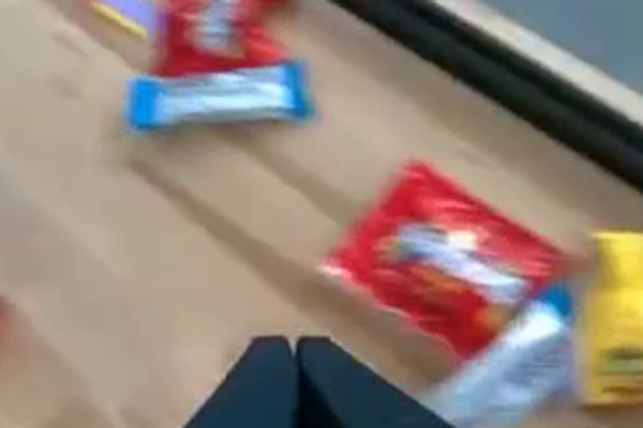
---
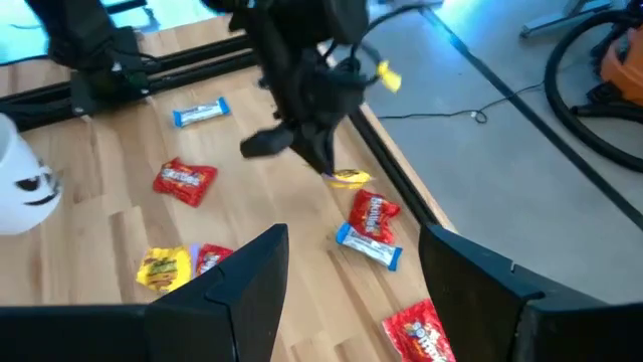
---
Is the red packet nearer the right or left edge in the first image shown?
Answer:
right
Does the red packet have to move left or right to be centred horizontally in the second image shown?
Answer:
right
